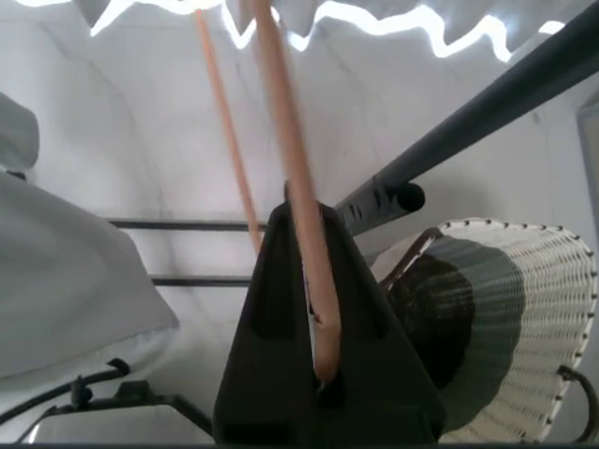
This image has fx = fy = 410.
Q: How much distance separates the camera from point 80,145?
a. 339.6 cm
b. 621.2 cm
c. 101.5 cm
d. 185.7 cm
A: c
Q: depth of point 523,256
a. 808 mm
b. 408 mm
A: a
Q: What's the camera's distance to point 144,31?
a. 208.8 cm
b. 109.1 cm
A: b
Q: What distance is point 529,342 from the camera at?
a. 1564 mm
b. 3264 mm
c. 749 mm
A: c
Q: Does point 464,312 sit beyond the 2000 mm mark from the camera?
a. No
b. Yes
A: a
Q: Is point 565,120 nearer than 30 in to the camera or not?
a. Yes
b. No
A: b
